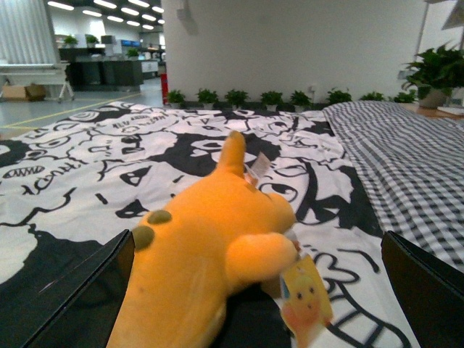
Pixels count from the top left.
(1) Would the gripper still be short of the orange-yellow plush toy @ (x=214, y=242) after advancing 9 cm in the direction it points? Write 1 for yes and 0 for no.
Solution: 1
(2) Should the hand be moved left or right to match up with the orange-yellow plush toy @ (x=214, y=242)?
Solution: left
(3) wrist view, fingers at the orange-yellow plush toy @ (x=214, y=242), up or down?
Solution: down
